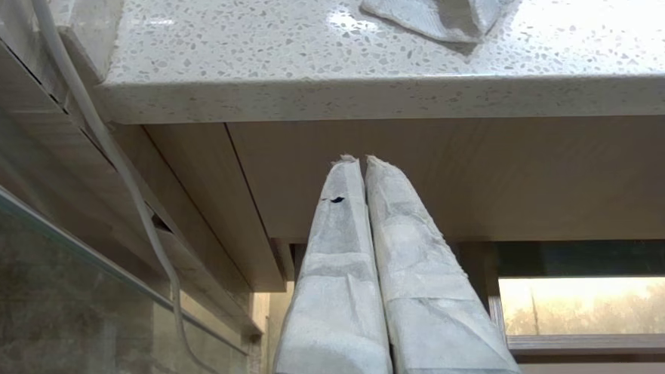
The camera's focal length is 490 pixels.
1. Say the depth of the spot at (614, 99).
roughly 28 cm
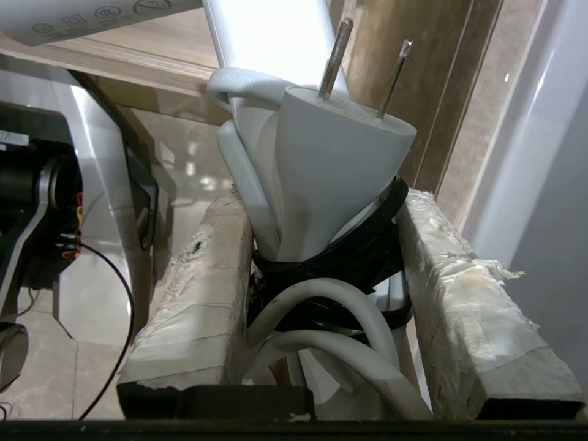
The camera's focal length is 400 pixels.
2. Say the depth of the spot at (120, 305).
roughly 79 cm
